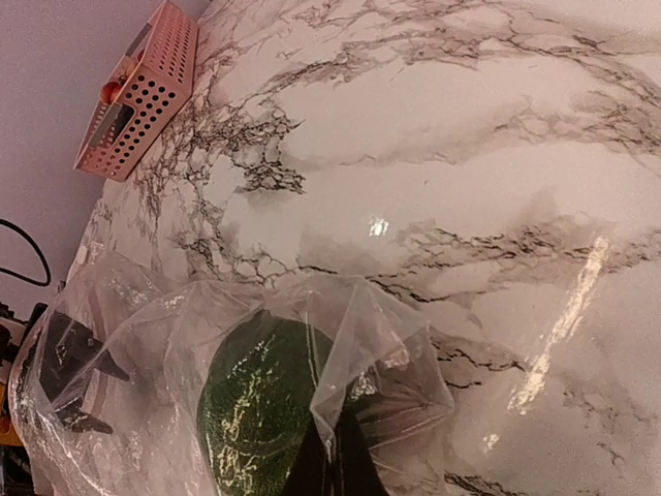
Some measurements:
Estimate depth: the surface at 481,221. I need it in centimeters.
13.6 centimeters
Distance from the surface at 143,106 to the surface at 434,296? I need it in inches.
16.3 inches
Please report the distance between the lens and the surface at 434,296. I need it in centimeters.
14.0 centimeters
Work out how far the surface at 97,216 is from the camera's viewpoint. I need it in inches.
21.6 inches
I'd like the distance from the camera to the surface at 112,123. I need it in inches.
15.0 inches
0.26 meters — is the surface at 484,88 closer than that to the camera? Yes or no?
Yes
